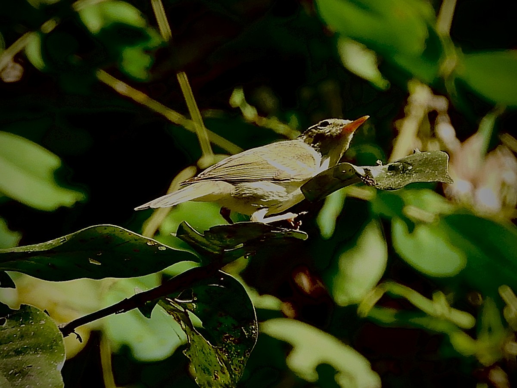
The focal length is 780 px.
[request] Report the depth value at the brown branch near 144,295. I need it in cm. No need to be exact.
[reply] about 30 cm
